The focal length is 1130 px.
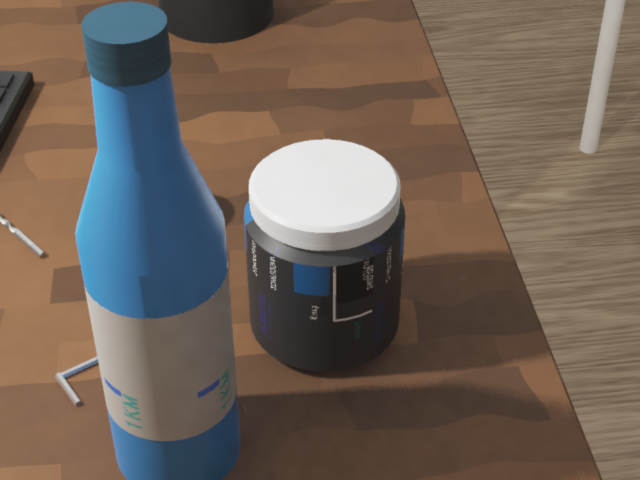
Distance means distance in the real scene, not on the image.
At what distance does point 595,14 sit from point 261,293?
5.886ft

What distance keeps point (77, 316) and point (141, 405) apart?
14.6 cm

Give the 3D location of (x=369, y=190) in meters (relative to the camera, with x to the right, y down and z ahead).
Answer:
(0.024, -0.024, 0.541)

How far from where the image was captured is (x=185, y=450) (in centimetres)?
50.3

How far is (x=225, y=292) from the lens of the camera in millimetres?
471

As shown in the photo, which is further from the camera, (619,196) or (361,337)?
(619,196)

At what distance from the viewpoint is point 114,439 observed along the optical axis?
0.521 m

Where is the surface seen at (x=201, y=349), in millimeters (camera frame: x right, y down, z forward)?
(-49, 46, 470)

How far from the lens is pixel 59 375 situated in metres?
0.577

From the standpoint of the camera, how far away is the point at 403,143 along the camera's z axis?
739 millimetres

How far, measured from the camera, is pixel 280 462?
53.8cm

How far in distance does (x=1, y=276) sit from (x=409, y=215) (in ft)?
0.791

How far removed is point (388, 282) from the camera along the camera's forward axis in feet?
1.825

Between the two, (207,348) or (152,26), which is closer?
(152,26)

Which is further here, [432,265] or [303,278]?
[432,265]

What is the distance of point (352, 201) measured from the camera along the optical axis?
0.534 metres

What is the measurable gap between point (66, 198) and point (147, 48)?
32.2 cm

